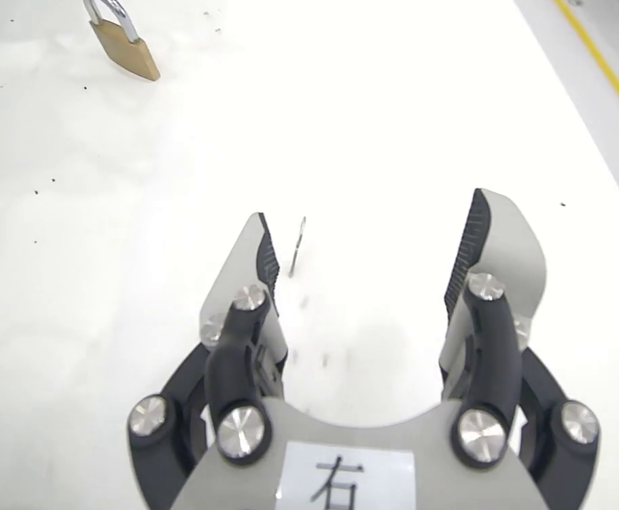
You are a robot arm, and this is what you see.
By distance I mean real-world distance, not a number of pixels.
Prompt: Now find how far the point at (x=255, y=42) is from the point at (x=123, y=122).
Response: about 12.7 cm

Prompt: How far do you reckon the point at (x=369, y=55) is from the point at (x=380, y=403)?
Response: about 27.7 cm

Prompt: Which has the larger distance to the camera, the point at (x=380, y=403) or the point at (x=463, y=84)?
Response: the point at (x=463, y=84)

Prompt: How much more depth does the point at (x=380, y=118) have than the point at (x=64, y=422)?
Response: about 6.7 cm

Prompt: Which lies at a shorter distance from the camera: the point at (x=123, y=122) or the point at (x=369, y=55)?
Response: the point at (x=123, y=122)

